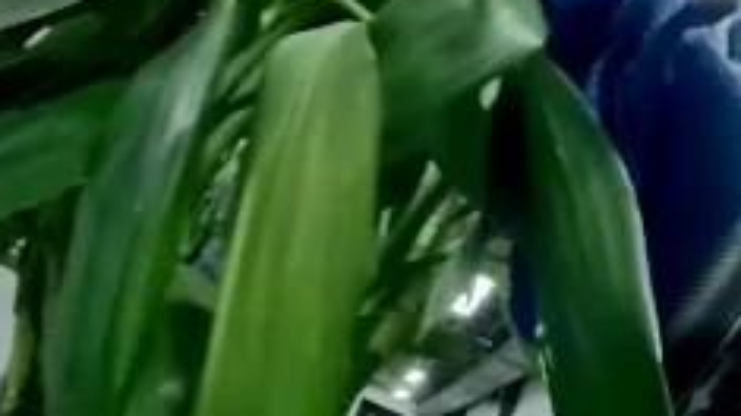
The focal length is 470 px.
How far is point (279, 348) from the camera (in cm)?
10.5
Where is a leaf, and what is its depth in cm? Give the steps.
Location: (297, 266)
Endpoints: (229, 252), (368, 281)
Apparent size = √((368 - 229)² + (281 - 252)²) = 142 px
True size ≈ 3.4 cm
Distance = focal length · true size / apparent size = 470 · 3.4 / 142 = 11.3 cm
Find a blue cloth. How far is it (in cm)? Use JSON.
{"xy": [682, 70], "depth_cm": 9.4}
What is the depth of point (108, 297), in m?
0.099
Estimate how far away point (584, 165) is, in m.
0.104
